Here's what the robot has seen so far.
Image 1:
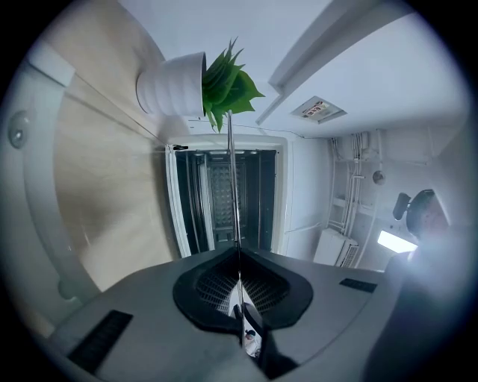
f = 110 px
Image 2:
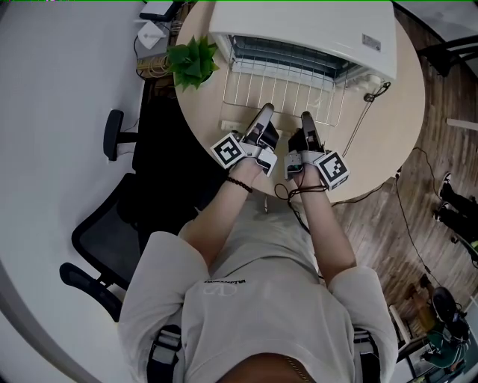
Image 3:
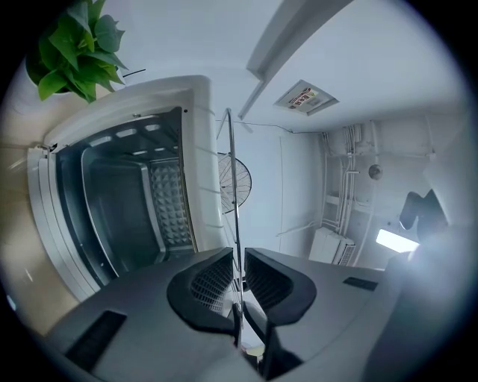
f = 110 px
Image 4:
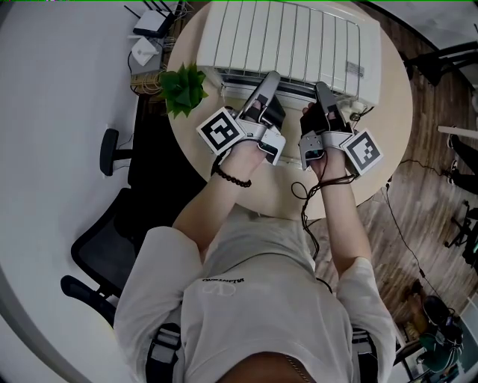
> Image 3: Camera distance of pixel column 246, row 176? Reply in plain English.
Seen from the camera, pixel column 246, row 176 lies at a depth of 113 centimetres.
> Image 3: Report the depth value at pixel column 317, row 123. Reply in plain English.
Pixel column 317, row 123 appears at a camera distance of 133 centimetres.
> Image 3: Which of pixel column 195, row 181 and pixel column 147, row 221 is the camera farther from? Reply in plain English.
Between pixel column 195, row 181 and pixel column 147, row 221, the one lying at greater depth is pixel column 147, row 221.
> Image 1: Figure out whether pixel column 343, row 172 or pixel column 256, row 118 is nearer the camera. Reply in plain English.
Of pixel column 343, row 172 and pixel column 256, row 118, the one nearer the lens is pixel column 256, row 118.
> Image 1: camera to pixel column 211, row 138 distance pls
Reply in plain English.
From where the picture was taken, pixel column 211, row 138 is about 20 centimetres away.
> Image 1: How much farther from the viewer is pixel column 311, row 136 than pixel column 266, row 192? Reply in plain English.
Subtracting the depth of pixel column 266, row 192 from that of pixel column 311, row 136 gives 148 centimetres.
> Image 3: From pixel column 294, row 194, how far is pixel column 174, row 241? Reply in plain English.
The distance from pixel column 294, row 194 to pixel column 174, row 241 is 187 centimetres.
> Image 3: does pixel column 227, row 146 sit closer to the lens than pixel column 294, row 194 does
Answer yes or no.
yes
